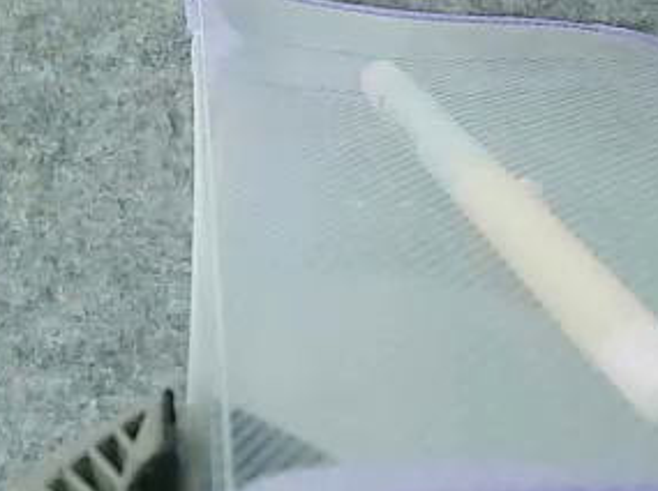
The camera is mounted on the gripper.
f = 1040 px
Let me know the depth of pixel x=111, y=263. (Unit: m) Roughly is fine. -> 0.27
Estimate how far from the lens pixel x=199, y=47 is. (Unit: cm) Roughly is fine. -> 28
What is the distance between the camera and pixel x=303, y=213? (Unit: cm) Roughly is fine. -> 26
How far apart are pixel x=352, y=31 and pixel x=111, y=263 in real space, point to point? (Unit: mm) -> 89
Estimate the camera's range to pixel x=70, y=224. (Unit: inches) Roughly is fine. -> 10
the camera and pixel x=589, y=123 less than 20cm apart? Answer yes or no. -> No.
